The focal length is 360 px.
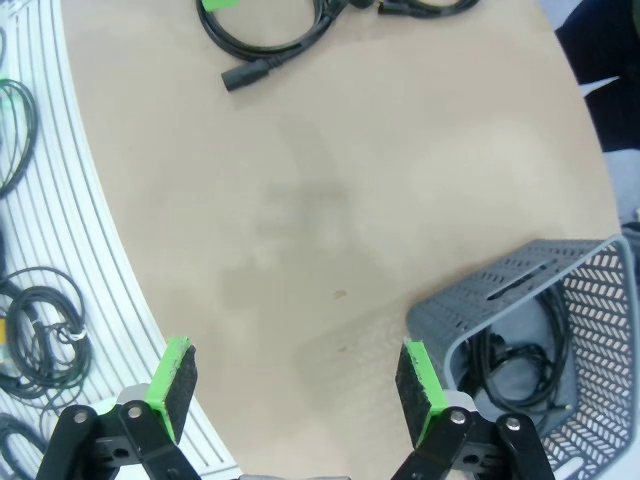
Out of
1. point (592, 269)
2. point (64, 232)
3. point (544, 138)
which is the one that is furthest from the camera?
point (64, 232)

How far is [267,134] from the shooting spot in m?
0.345

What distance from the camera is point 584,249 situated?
0.267 metres

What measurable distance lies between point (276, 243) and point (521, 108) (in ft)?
1.062

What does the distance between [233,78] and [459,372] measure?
0.385m

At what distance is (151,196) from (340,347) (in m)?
0.249

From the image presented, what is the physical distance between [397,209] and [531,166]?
0.587 feet

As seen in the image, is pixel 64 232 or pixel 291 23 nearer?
pixel 291 23

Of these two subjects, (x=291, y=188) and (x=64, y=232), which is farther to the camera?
(x=64, y=232)

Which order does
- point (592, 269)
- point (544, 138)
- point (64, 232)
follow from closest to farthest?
point (592, 269) < point (544, 138) < point (64, 232)

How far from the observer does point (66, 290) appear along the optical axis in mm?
479

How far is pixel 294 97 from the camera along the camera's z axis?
34.3 cm

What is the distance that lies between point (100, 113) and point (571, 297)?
58.4cm

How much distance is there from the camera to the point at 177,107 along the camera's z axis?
1.098ft

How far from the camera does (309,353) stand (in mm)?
367

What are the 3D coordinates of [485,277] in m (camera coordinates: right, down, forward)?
(0.169, 0.030, 0.345)

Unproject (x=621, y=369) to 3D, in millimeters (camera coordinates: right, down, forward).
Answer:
(349, 140, 299)

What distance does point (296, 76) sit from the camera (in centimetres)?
34.2

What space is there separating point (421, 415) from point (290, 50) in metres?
0.342

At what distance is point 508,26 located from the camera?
13.88 inches

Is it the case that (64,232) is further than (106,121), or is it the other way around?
(64,232)

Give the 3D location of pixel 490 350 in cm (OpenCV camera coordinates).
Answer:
(17.9, 10.7, 34.4)

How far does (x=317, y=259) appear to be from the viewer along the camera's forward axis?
1.179 ft
